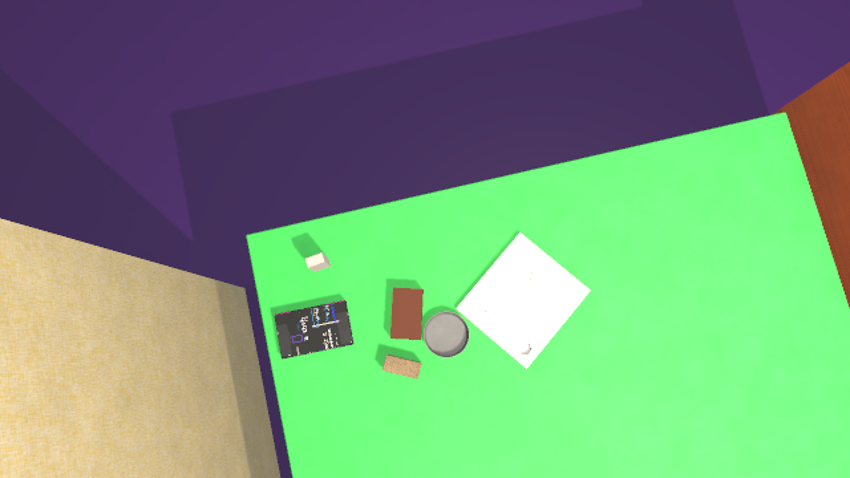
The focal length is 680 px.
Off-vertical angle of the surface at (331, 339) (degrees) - 90°
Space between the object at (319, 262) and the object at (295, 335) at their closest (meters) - 0.060 m
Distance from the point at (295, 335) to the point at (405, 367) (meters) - 0.194 m
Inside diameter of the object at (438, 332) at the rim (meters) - 0.075 m
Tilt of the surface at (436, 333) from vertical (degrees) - 90°
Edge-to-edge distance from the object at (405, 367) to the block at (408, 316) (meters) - 0.027 m
